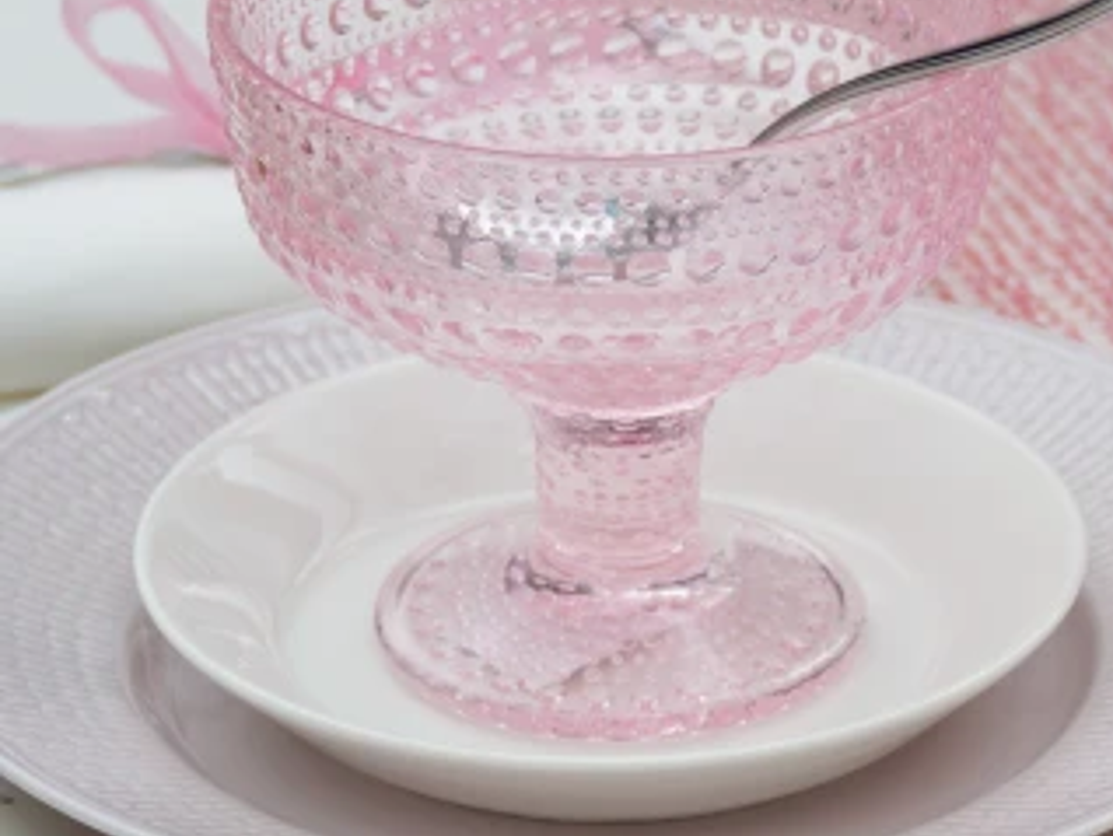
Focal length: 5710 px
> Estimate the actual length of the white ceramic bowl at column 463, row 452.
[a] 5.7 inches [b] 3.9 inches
a
